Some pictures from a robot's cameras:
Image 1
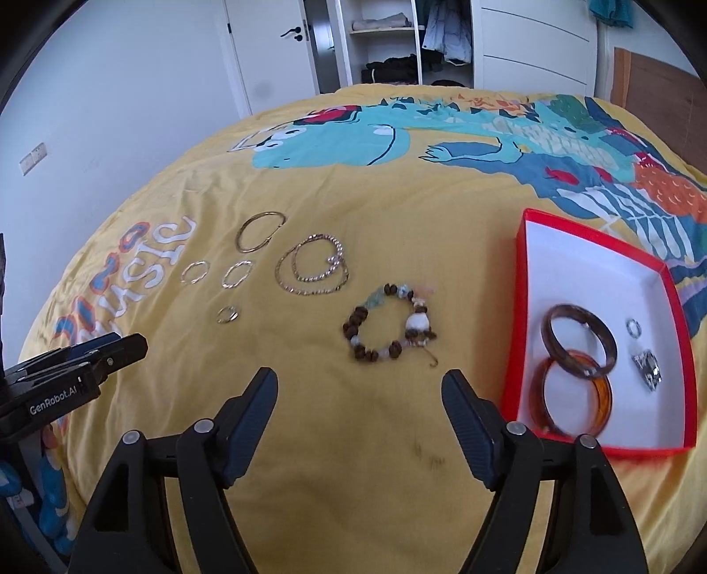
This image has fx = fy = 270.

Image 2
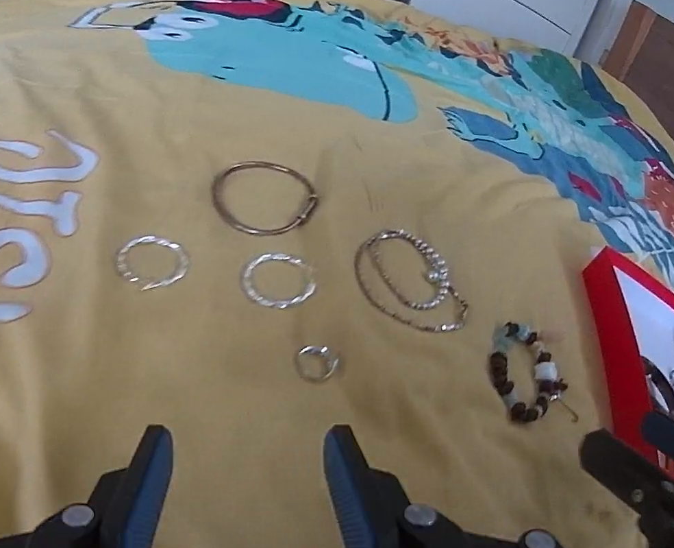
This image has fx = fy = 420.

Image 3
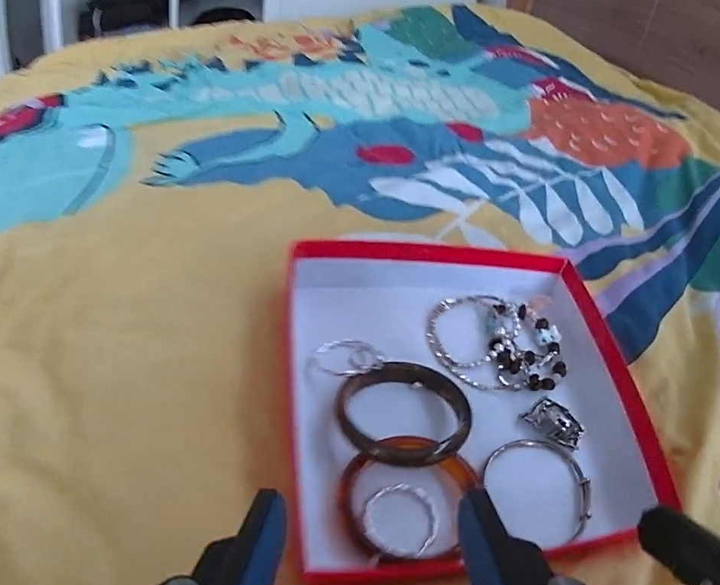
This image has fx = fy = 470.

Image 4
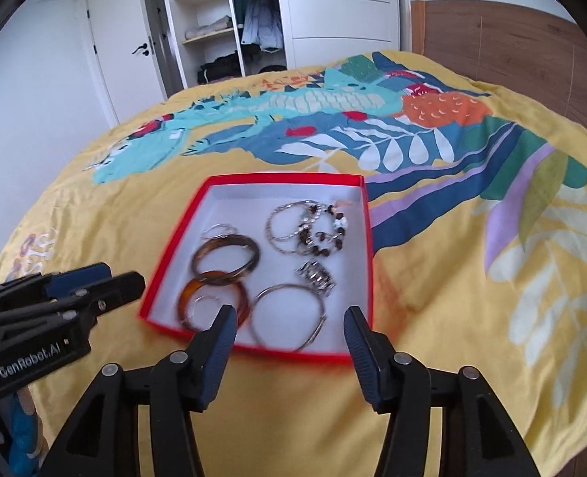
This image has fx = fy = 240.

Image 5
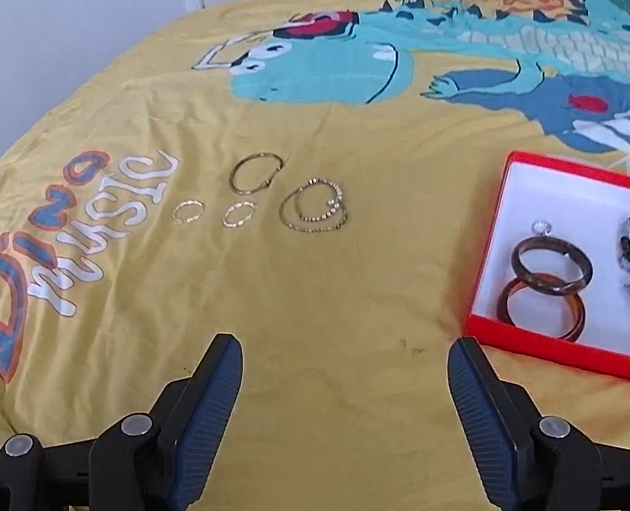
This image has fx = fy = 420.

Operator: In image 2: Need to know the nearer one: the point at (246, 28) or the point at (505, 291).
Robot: The point at (505, 291) is closer.
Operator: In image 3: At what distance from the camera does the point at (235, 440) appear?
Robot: Roughly 23.0 centimetres.
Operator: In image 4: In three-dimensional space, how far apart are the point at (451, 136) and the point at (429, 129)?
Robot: approx 5.4 centimetres
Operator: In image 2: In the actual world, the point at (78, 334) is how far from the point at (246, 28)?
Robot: Somewhere around 51.0 centimetres.
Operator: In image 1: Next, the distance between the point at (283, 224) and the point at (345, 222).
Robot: Roughly 7.8 centimetres.
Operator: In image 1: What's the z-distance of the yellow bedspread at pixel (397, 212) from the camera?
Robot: About 28.8 centimetres from the camera.
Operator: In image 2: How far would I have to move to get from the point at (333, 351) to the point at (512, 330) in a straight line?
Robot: It comes to 13.3 centimetres.
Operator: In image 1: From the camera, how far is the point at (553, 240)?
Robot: That's 22.0 centimetres.
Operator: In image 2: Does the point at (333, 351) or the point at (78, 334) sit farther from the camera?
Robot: The point at (333, 351) lies farther out.
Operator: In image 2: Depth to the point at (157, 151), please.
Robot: 27.4 centimetres from the camera.
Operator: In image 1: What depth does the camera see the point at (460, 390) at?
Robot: Its depth is about 9.1 centimetres.
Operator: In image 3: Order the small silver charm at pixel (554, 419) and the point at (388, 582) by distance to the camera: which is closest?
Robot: The point at (388, 582) is closest.
